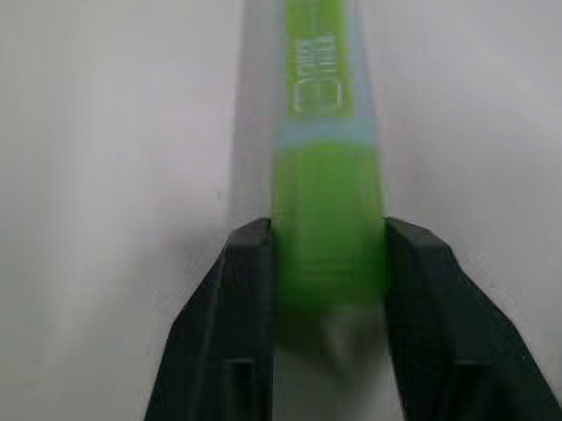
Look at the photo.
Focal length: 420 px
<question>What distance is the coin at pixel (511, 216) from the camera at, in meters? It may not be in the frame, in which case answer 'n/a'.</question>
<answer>n/a</answer>
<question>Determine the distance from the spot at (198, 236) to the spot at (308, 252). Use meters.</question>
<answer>0.032 m</answer>
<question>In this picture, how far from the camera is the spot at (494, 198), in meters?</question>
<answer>0.108 m</answer>
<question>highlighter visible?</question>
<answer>yep</answer>
